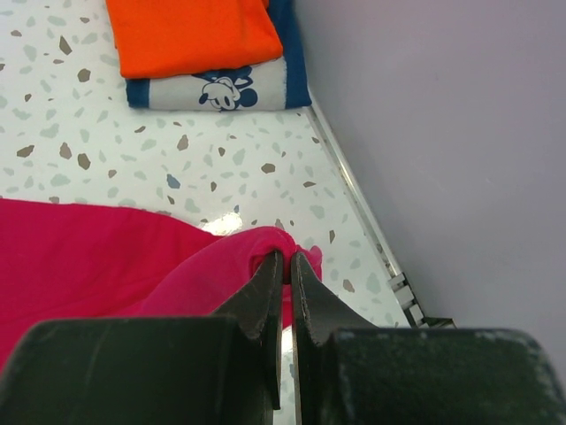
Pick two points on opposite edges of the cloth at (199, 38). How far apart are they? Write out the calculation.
True size ≈ 19.5 cm
Edge pixels: (115, 38), (278, 38)
Size in the image = 278 - 115 = 163 px
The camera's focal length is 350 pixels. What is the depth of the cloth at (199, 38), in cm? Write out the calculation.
Depth = focal length × true size / size in the image = 350 × 19.5 / 163 = 41.9 cm
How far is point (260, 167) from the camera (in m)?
0.461
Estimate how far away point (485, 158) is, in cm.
33.8
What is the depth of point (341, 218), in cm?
47.7
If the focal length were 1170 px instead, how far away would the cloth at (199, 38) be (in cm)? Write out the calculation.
Depth = focal length × true size / size in the image = 1170 × 19.5 / 163 = 140.0 cm
